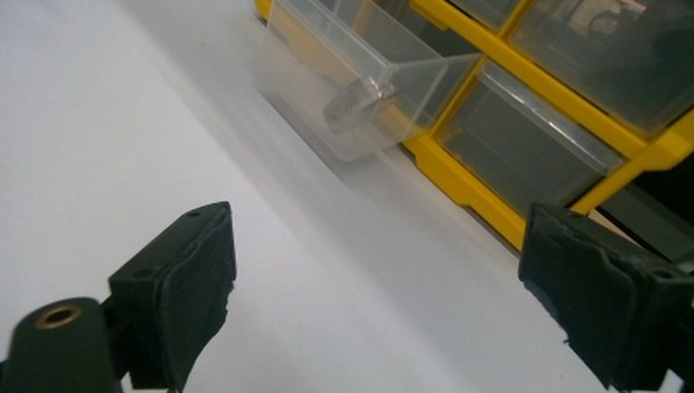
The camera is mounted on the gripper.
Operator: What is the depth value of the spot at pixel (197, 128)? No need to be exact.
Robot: Its depth is about 25 cm.
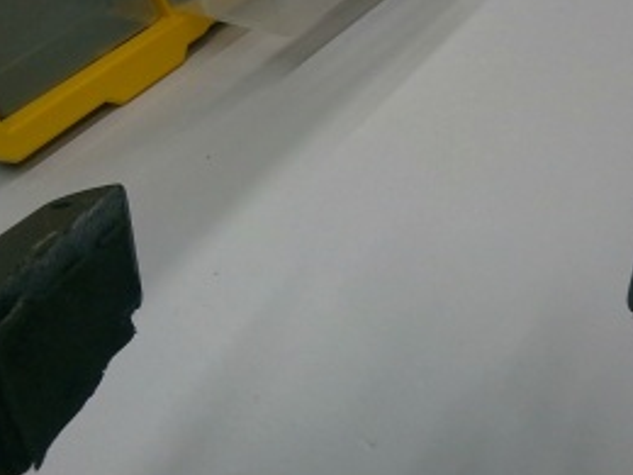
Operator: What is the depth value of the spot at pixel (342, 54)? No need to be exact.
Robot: Its depth is about 30 cm.
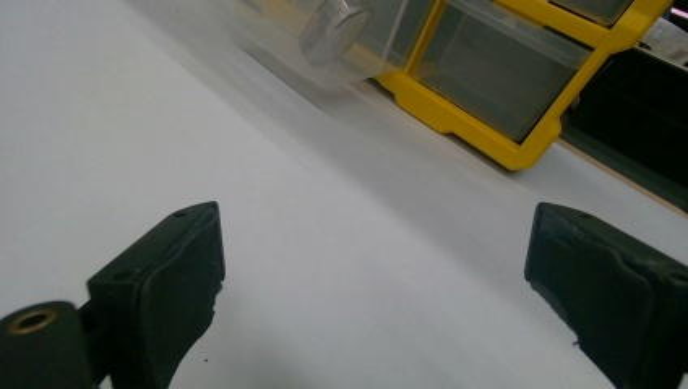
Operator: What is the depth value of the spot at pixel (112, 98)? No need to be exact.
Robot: Its depth is about 20 cm.
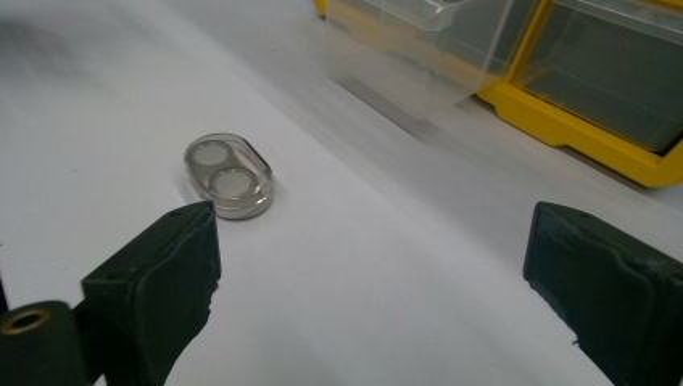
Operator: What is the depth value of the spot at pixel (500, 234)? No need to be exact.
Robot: Its depth is about 21 cm.
